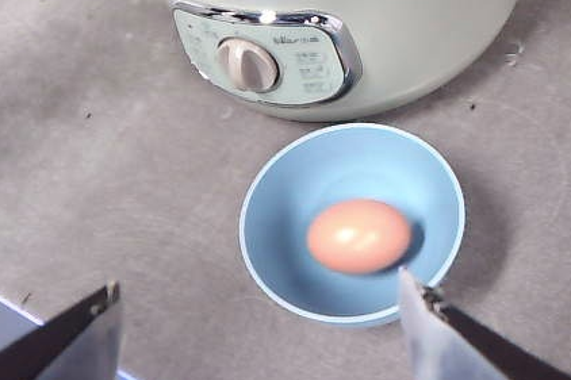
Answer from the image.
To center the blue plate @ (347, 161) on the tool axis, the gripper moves 0.050 m to the right and 0.051 m down.
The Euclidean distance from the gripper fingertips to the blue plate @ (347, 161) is 0.246 m.
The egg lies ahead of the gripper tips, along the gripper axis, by 0.186 m.
